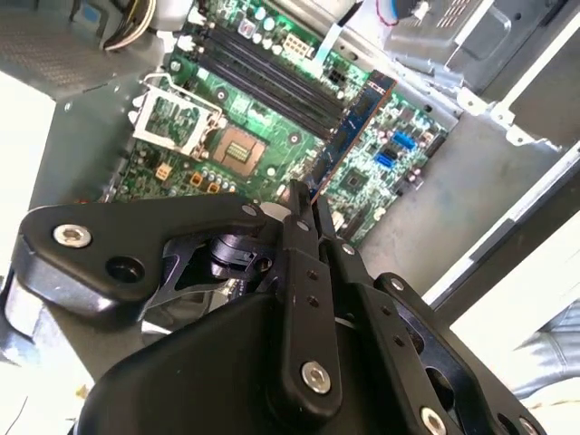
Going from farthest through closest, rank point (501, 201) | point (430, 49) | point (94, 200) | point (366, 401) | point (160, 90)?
point (94, 200)
point (160, 90)
point (501, 201)
point (430, 49)
point (366, 401)

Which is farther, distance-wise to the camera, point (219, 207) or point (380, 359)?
point (219, 207)

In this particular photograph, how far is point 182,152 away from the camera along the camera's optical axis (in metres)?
0.327

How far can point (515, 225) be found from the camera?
0.201m

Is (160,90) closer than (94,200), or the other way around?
(160,90)

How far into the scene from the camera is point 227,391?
0.199ft

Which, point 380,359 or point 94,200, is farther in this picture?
point 94,200

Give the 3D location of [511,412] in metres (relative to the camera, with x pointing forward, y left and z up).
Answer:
(0.081, -0.051, -0.045)

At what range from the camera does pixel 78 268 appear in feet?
0.212

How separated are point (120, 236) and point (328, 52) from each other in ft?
0.824

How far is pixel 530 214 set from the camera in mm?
197

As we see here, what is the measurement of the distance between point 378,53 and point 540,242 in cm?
20.2

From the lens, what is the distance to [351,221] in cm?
36.9

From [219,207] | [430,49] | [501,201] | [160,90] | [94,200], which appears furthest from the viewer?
[94,200]

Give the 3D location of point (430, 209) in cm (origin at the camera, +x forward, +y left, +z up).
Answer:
(30.8, -12.2, 0.6)

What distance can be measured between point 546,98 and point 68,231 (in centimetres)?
30.0

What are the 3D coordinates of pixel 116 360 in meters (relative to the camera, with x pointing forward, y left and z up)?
(0.064, 0.031, -0.026)

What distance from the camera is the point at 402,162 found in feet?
1.121

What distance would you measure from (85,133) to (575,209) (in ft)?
0.962

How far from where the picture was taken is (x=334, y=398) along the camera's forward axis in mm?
61

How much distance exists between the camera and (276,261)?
10.6 cm

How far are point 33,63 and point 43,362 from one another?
19.5cm
